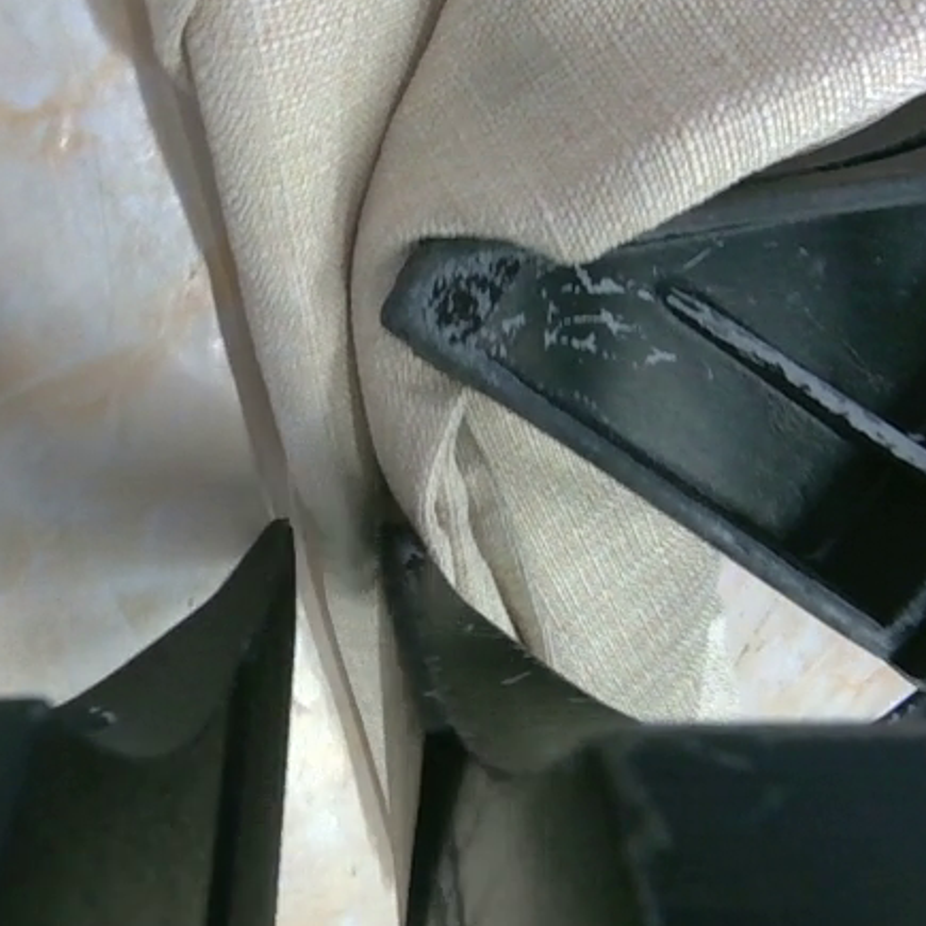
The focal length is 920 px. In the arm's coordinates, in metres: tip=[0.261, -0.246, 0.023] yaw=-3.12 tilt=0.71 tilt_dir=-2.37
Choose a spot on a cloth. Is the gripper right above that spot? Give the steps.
Cloth: at (520, 77)
Going straight down, the gripper lands at: (335, 544)
Gap right in the picture ≈ 0.013 m
Gap up in the picture ≈ 0.072 m
Picture right, in the arm's axes = (cos(yaw), sin(yaw)) = (cos(-3.12), sin(-3.12)) = (-1.000, -0.022)
Picture up, in the arm's axes = (-sin(yaw), cos(yaw)) = (0.022, -1.000)
Move = gap right × picture right + gap up × picture up = 0.013 × (-1.000, -0.022) + 0.072 × (0.022, -1.000) = (-0.011, -0.072) m
Goal = tip + move = (0.261, -0.246) + (-0.011, -0.072) = (0.250, -0.318) m
Distance to move = √((-0.011)² + (-0.072)²) = 0.073 m
Lined up (within 0.02 m)? 0.073 ≥ 0.02, so no
